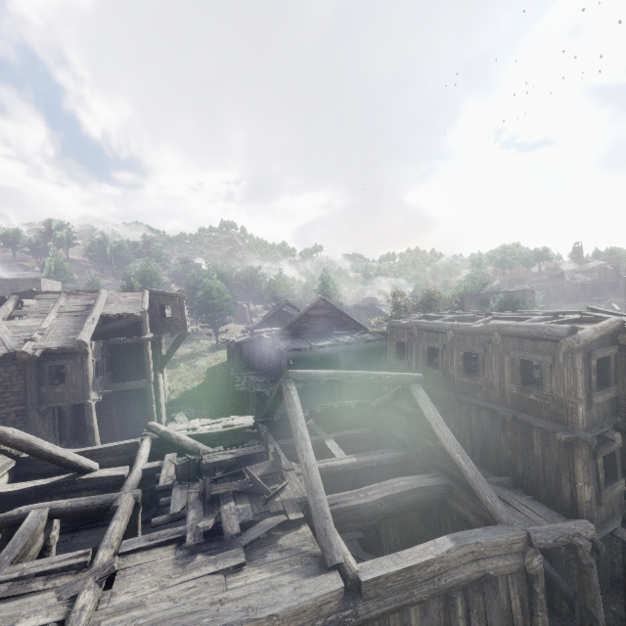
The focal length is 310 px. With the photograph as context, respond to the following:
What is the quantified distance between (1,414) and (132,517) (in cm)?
986

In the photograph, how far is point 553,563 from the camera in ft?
37.6

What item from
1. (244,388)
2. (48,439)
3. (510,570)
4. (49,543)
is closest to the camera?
(510,570)

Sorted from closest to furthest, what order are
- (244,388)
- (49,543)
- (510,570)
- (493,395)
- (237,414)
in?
(510,570) < (49,543) < (493,395) < (244,388) < (237,414)

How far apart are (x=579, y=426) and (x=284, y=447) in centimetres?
952

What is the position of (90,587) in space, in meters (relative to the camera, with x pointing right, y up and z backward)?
(-4.26, -5.25, -5.99)

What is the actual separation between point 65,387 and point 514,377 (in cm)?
1999

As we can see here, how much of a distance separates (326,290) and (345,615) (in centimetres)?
4007

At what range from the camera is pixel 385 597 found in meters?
6.23

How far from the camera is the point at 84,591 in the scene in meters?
5.93

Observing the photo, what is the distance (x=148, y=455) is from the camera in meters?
11.8

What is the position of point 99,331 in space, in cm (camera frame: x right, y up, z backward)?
(-1249, -106, -1830)

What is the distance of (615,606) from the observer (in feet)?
38.3

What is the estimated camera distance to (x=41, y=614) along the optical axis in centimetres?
568

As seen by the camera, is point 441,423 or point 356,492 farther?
point 441,423

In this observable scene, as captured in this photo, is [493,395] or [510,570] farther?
[493,395]

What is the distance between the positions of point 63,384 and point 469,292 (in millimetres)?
44866

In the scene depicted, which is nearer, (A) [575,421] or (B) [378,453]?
(A) [575,421]

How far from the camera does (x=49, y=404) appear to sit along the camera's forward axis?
608 inches

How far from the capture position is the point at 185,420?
15.9 m

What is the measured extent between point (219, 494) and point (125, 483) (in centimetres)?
330

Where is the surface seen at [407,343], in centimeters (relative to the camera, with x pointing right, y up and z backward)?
(478, -156, -1584)

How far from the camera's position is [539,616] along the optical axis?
7.38 meters
